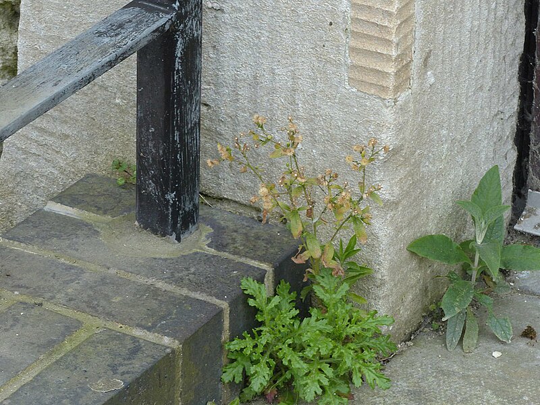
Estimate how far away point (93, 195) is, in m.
2.850
